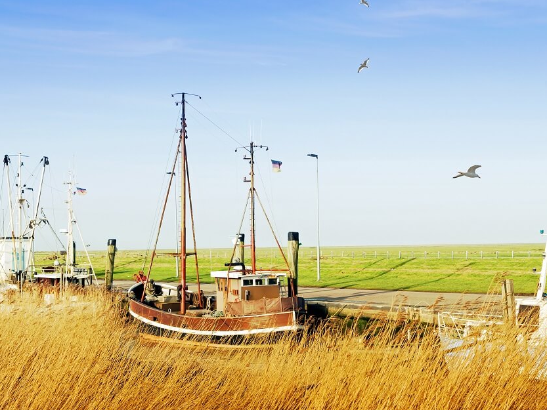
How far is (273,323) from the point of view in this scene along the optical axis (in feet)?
85.4

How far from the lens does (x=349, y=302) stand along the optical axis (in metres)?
33.5

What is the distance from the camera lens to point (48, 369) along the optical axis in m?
9.37

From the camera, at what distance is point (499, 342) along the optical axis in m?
7.64

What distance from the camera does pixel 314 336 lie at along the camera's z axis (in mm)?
10550

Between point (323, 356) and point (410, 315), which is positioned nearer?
point (323, 356)

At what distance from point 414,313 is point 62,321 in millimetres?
7247

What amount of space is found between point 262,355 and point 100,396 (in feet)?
9.67

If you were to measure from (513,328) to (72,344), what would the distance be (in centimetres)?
648

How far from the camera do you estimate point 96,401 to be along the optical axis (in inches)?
323

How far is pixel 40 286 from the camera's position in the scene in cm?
3492

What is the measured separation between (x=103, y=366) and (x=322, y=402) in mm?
4092

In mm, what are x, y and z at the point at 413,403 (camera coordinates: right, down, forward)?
(1290, 1835, 6550)

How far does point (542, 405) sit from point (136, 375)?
508cm

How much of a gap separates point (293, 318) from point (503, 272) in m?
16.7

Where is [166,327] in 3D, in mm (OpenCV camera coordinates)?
(-4482, 5115, 29134)

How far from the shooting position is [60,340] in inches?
439

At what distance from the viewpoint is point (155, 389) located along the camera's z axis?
8845mm

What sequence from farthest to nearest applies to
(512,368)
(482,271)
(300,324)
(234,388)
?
(482,271) → (300,324) → (234,388) → (512,368)

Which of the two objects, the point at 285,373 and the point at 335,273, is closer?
the point at 285,373

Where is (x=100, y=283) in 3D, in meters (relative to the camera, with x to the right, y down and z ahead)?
(-10.27, 4.69, 41.22)

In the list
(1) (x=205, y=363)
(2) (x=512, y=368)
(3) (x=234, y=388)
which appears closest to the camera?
(2) (x=512, y=368)

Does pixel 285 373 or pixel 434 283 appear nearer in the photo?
pixel 285 373
